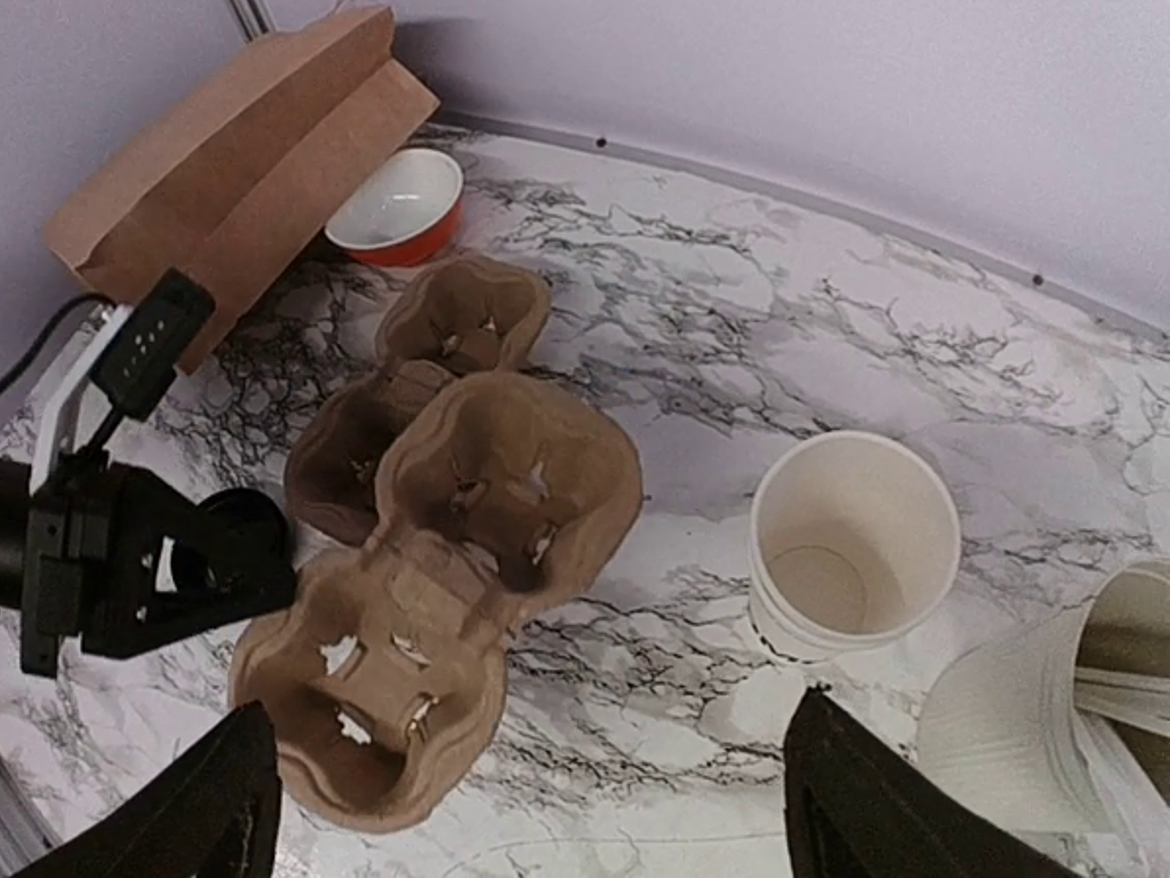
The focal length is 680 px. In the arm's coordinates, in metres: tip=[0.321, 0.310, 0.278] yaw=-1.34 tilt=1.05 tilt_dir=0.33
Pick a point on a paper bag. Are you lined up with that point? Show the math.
Paper bag: pixel (220, 191)
Going straight down, the gripper lands at: (619, 779)
Offset right in the image ≈ -0.239 m
Offset up in the image ≈ 0.356 m
Image right, in the arm's axes = (cos(yaw), sin(yaw)) = (cos(-1.34), sin(-1.34)) = (0.229, -0.973)
Image up, in the arm's axes = (-sin(yaw), cos(yaw)) = (0.973, 0.229)
Move = offset right * image right + offset up * image up = -0.239 * (0.229, -0.973) + 0.356 * (0.973, 0.229) = (0.292, 0.314) m
New position = tip + move = (0.321, 0.310) + (0.292, 0.314) = (0.613, 0.624) m
Distance to move = sqrt(0.292^2 + 0.314^2) = 0.429 m
Lined up (within 0.02 m)? 0.429 >= 0.02, so no
